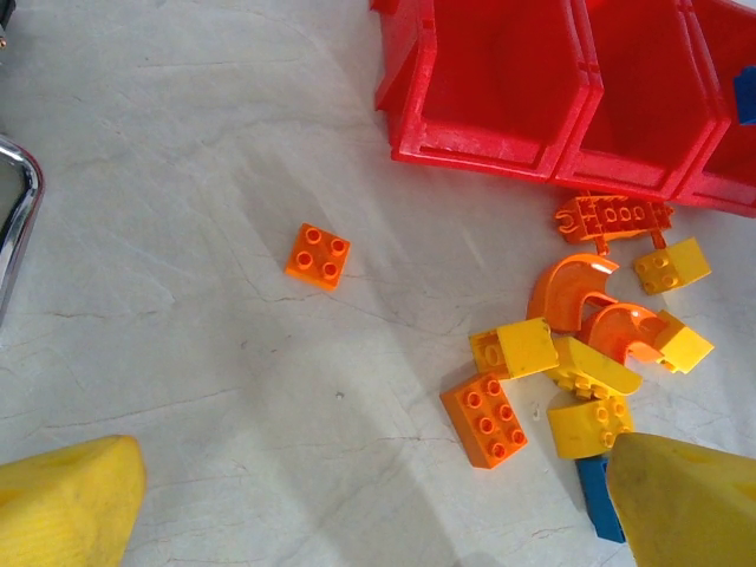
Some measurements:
Does the distance from the fingertips to the orange six-stud brick at (487,419), in a straight line, come to at most 20 inches?
Options: Yes | No
Yes
To line up with the orange four-stud brick at (318,255), should the gripper head left or head right?
Options: left | right
left
Relative to the orange six-stud brick at (487,419), is the orange four-stud brick at (318,255) up or down in the image?
Options: up | down
up
